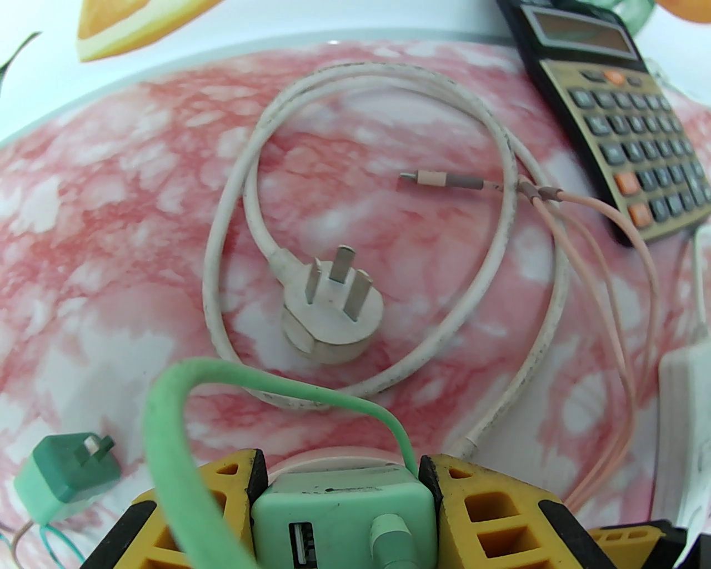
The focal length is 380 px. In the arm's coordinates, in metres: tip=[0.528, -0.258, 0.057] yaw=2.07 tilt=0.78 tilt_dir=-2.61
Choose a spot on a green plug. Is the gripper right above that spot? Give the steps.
Green plug: pixel (68, 471)
Going straight down, the gripper lands at: (325, 459)
Error right in the picture: about -0.100 m
Error up in the picture: about -0.021 m
Picture right, in the arm's axes = (cos(yaw), sin(yaw)) = (cos(2.07), sin(2.07)) = (-0.479, 0.878)
Picture up, in the arm's axes = (-sin(yaw), cos(yaw)) = (-0.878, -0.479)
Move = error right * picture right + error up * picture up = -0.100 * (-0.479, 0.878) + (-0.021) * (-0.878, -0.479) = (0.066, -0.078) m
New position = tip + move = (0.528, -0.258) + (0.066, -0.078) = (0.594, -0.336) m
Distance to move = sqrt(0.066^2 + (-0.078)^2) = 0.102 m
Lined up (within 0.02 m)? 0.102 >= 0.02, so no
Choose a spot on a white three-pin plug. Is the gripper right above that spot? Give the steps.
White three-pin plug: pixel (331, 315)
Going straight down, the gripper lands at: (325, 459)
Error right in the picture: about 0.002 m
Error up in the picture: about 0.048 m
Picture right, in the arm's axes = (cos(yaw), sin(yaw)) = (cos(2.07), sin(2.07)) = (-0.479, 0.878)
Picture up, in the arm's axes = (-sin(yaw), cos(yaw)) = (-0.878, -0.479)
Move = error right * picture right + error up * picture up = 0.002 * (-0.479, 0.878) + 0.048 * (-0.878, -0.479) = (-0.043, -0.021) m
New position = tip + move = (0.528, -0.258) + (-0.043, -0.021) = (0.485, -0.279) m
Distance to move = sqrt((-0.043)^2 + (-0.021)^2) = 0.048 m
Lined up (within 0.02 m)? 0.048 >= 0.02, so no
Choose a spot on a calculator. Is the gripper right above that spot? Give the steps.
Calculator: pixel (581, 58)
Going straight down, the gripper lands at: (325, 459)
Error right in the picture: about 0.164 m
Error up in the picture: about 0.208 m
Picture right, in the arm's axes = (cos(yaw), sin(yaw)) = (cos(2.07), sin(2.07)) = (-0.479, 0.878)
Picture up, in the arm's axes = (-sin(yaw), cos(yaw)) = (-0.878, -0.479)
Move = error right * picture right + error up * picture up = 0.164 * (-0.479, 0.878) + 0.208 * (-0.878, -0.479) = (-0.261, 0.044) m
New position = tip + move = (0.528, -0.258) + (-0.261, 0.044) = (0.267, -0.214) m
Distance to move = sqrt((-0.261)^2 + 0.044^2) = 0.265 m
Lined up (within 0.02 m)? 0.265 >= 0.02, so no
